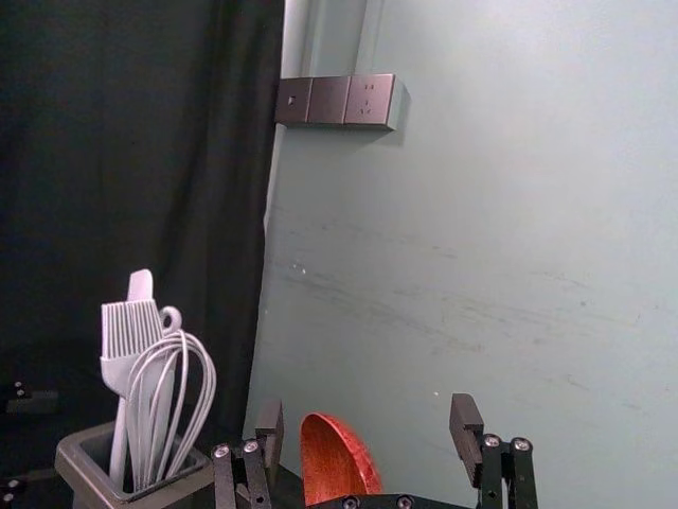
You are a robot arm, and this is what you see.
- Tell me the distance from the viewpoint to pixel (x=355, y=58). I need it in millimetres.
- 789 mm or so.
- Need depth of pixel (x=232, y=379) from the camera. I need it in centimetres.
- 91 cm or so.
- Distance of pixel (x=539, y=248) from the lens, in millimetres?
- The camera is 618 mm from pixel (x=539, y=248).
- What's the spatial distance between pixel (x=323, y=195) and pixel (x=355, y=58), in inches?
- About 10 in.
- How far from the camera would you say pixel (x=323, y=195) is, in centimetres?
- I'd estimate 83 cm.
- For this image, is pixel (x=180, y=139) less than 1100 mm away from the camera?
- yes
